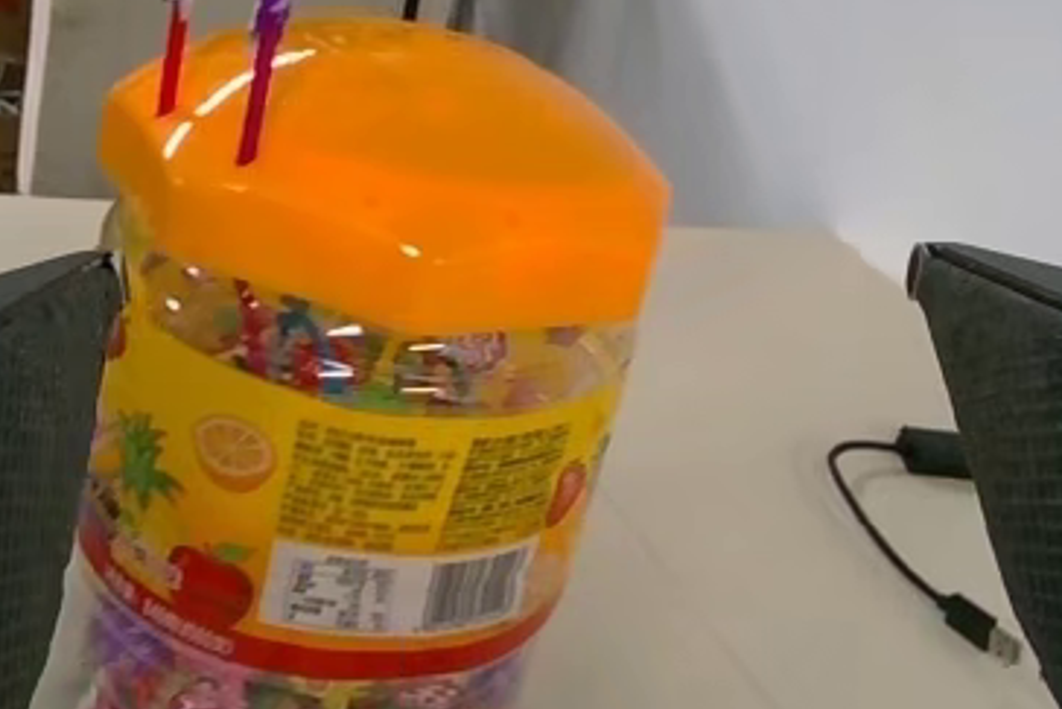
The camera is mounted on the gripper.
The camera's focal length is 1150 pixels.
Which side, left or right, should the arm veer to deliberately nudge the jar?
left

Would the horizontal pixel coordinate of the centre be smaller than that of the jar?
no

